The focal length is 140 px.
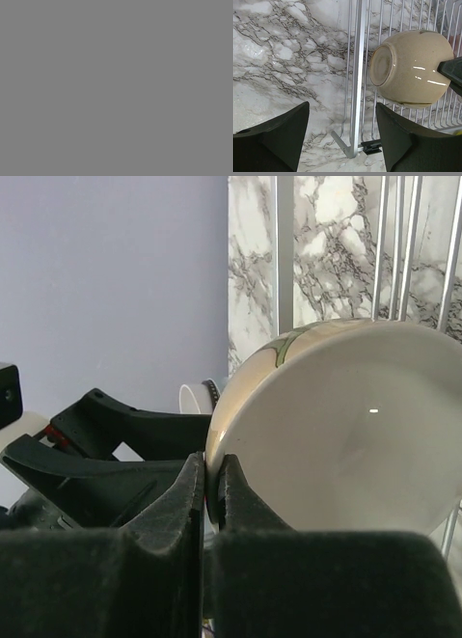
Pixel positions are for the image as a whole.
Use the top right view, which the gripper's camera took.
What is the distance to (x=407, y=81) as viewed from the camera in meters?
0.165

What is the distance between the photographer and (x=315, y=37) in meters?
0.247

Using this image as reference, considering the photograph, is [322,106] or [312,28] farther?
[322,106]

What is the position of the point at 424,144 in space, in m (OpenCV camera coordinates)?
(0.030, 0.023, 0.055)

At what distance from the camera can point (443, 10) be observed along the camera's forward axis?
33.2 cm

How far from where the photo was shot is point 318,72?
0.848ft

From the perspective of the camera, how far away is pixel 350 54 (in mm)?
279

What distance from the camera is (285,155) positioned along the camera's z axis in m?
0.093

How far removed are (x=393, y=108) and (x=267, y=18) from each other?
0.312 metres

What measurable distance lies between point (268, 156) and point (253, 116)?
18.9 cm

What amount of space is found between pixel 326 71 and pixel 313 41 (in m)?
0.058

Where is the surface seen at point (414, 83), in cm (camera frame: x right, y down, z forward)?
(7.7, -0.5, 16.3)

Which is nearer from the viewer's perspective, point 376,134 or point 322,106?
point 322,106

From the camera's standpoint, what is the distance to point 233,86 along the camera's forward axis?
0.209 m

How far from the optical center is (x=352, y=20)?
270 millimetres

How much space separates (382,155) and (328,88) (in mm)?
228

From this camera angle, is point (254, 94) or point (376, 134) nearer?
point (254, 94)
